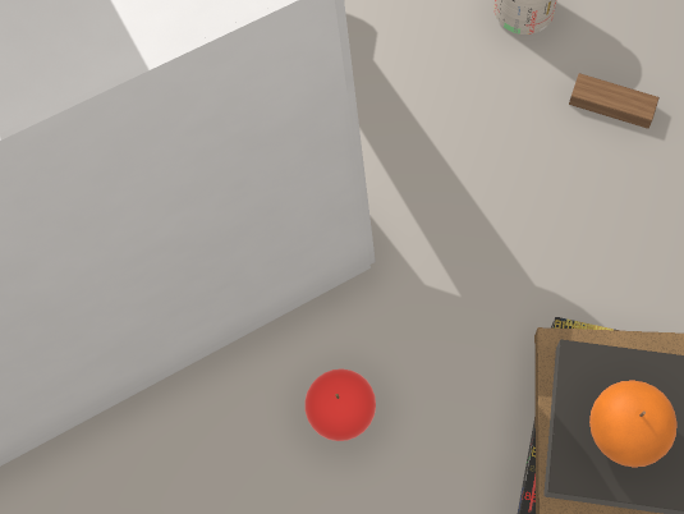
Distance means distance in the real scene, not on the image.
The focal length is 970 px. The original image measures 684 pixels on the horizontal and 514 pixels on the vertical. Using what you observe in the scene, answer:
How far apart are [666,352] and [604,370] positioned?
2.91 inches

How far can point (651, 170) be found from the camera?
98.4cm

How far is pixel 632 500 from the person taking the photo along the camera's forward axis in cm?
78.4

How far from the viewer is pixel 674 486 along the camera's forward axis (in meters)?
0.785

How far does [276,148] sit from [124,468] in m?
0.397

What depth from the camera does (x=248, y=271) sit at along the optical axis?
2.708 ft

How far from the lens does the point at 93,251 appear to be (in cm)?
66.7

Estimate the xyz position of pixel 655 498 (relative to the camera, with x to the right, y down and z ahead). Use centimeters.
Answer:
(25.4, 19.6, 78.3)

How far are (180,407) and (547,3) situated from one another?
55.0 cm

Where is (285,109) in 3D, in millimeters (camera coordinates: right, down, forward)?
(-36, -95, 629)

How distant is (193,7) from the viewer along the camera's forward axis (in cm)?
53.9

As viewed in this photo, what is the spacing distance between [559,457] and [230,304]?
1.019ft

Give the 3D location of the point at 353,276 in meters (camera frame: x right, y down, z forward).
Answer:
(0.011, 0.019, 0.965)

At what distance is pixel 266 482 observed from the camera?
903mm

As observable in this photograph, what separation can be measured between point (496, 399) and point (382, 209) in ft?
0.734

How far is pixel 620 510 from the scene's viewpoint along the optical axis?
0.812m

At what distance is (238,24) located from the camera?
1.749 feet
